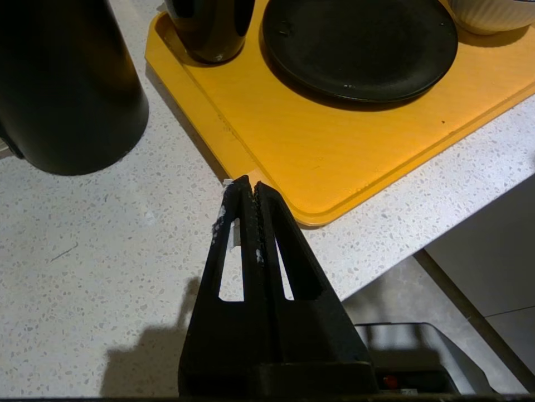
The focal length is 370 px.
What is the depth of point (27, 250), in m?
0.319
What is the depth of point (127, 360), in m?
0.277
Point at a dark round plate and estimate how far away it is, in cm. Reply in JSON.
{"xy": [365, 49], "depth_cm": 39.9}
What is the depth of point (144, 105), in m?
0.363
